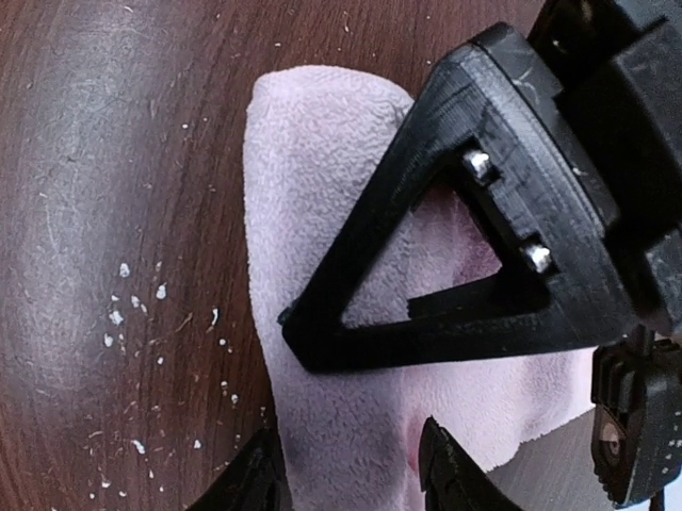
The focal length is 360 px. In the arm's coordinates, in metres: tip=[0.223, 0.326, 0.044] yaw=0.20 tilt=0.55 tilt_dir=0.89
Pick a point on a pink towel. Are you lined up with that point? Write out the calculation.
Pink towel: at (323, 125)
Going straight down, the gripper lands at: (337, 430)
Error right in the image ≈ 0.000 m
Error up in the image ≈ 0.090 m
Image right, in the arm's axes = (cos(yaw), sin(yaw)) = (cos(0.20), sin(0.20)) = (0.980, 0.199)
Image up, in the arm's axes = (-sin(yaw), cos(yaw)) = (-0.199, 0.980)
Move = error right · image right + error up · image up = 0.000 · (0.980, 0.199) + 0.090 · (-0.199, 0.980) = (-0.018, 0.088) m
New position = tip + move = (0.223, 0.326) + (-0.018, 0.088) = (0.205, 0.414) m
Distance to move = √((-0.018)² + 0.088²) = 0.090 m
Lined up (within 0.02 m)? 0.090 ≥ 0.02, so no
